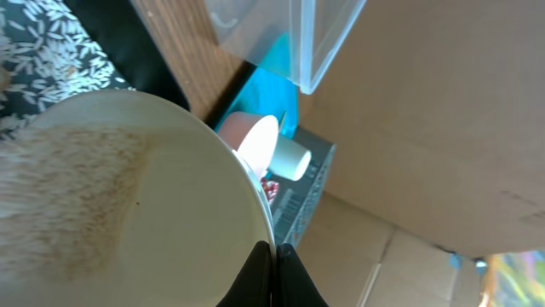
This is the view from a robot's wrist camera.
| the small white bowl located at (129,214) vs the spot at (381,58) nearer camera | small white bowl located at (129,214) |
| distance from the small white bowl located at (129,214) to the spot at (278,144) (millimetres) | 331 |
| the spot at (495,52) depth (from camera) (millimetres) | 423 |
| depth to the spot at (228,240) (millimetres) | 131 |
